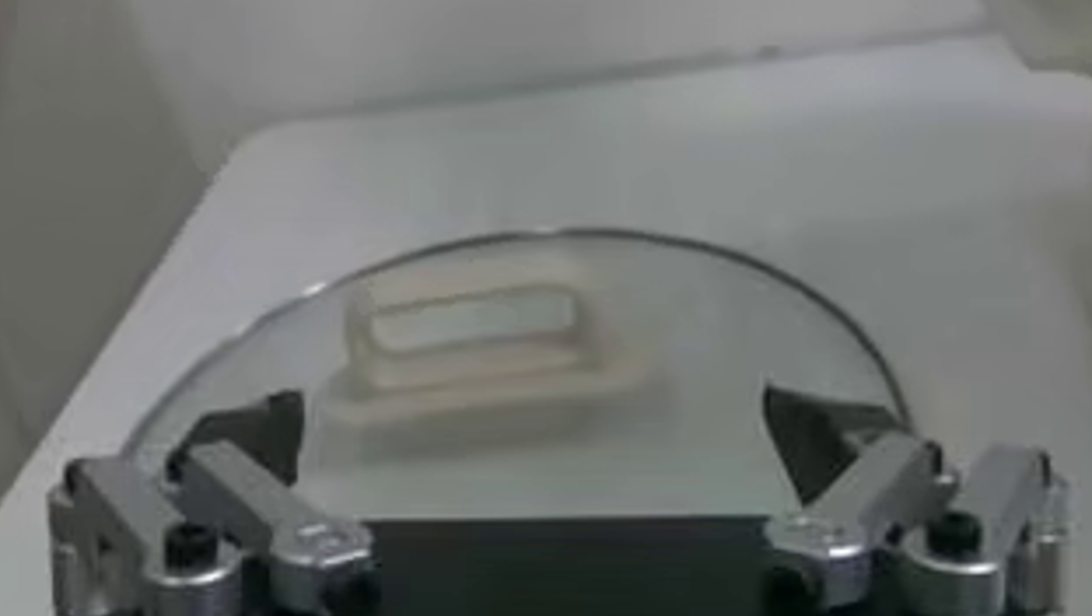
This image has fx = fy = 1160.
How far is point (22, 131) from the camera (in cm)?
77.9
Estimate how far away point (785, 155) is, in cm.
58.2
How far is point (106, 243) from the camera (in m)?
0.81
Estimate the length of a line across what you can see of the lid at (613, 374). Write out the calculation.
Physical span ≈ 27.7 cm
Edges: (190, 374), (890, 374)
Span in the image = 890 − 190 = 700 px
